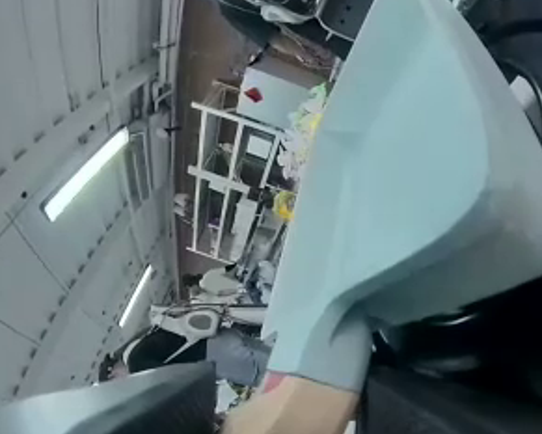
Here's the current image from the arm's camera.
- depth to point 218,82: 3.55 m
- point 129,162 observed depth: 3.75 m
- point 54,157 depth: 2.24 m
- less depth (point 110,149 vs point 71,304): point 110,149
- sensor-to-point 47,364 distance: 2.80 m
